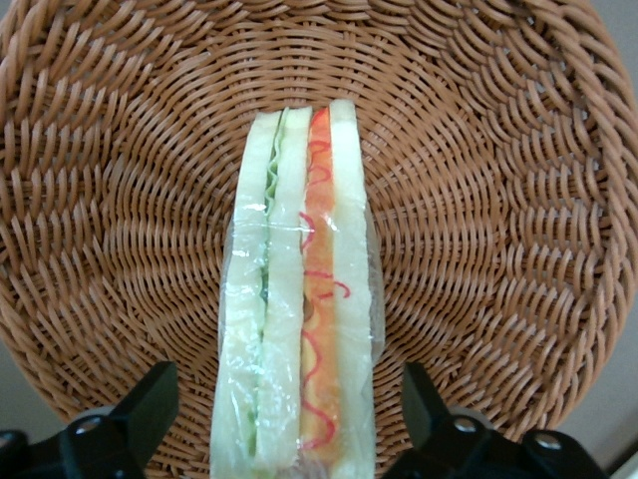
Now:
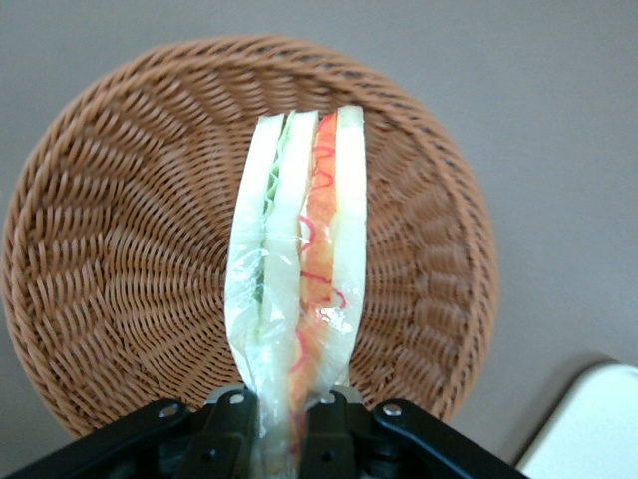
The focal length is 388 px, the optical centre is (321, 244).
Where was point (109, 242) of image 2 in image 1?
[108, 178]
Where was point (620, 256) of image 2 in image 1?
out of view
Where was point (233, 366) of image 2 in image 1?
hidden
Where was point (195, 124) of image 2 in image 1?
[224, 18]
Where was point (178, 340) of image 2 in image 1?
[193, 307]
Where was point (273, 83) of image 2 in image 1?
out of view
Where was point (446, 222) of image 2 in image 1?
[572, 171]
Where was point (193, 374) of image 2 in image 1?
[210, 350]
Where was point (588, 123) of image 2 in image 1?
out of view
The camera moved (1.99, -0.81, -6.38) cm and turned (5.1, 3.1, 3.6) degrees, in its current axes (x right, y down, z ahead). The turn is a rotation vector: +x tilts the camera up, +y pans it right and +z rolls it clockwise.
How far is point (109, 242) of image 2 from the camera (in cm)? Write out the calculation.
In image 1: (108, 178)
Lens distortion: small
Corrected for the turn = (108, 178) rotated by (-5.1, -3.1, -3.6) degrees = (79, 226)
Shift in x = 79 - 109 = -30 px
Pixels from centre = 79 - 321 = -242 px
Depth = (focal length * move right - pixels from centre * move ahead) / shift = (388 * 1.99 - (-242) * (-6.38)) / (-30) = (772.12 - 1543.96) / (-30) = -771.84 / (-30) = 25.7 cm
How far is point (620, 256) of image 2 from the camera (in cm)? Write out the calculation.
In image 1: out of view, so can't triangulate
Depth by eye ≈ 28.8 cm
